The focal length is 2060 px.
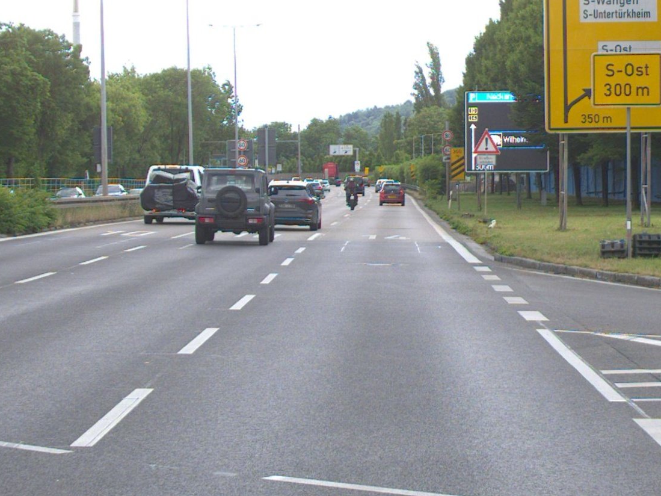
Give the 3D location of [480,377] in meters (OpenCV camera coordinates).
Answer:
(1.15, 0.99, 15.77)

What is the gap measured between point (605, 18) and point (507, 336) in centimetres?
3130

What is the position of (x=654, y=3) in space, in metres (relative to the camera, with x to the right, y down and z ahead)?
(7.89, -5.90, 49.89)

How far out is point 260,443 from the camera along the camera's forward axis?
12.1m

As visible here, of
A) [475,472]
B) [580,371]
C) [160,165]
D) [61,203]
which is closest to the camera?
[475,472]

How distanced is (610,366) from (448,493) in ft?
22.3

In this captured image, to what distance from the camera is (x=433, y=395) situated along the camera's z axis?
14.5 metres

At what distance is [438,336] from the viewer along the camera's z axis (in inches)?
772

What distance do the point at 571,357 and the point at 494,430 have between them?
511 cm

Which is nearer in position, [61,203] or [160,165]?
[61,203]

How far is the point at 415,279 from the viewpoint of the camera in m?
30.1

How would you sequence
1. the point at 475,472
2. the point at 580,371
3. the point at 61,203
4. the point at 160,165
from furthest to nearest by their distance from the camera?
the point at 160,165
the point at 61,203
the point at 580,371
the point at 475,472

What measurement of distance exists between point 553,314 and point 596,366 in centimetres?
626

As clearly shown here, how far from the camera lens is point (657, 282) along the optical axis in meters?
29.6

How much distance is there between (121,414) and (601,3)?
38.1 m

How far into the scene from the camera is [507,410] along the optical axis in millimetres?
13725

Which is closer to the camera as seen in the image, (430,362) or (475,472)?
(475,472)

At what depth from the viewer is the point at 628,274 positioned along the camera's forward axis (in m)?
31.1

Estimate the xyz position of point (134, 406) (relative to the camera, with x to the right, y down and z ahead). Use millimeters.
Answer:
(-1287, 1036, 13640)

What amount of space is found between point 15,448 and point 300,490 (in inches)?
84.1

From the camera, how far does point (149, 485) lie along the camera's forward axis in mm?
10440

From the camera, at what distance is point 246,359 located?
675 inches
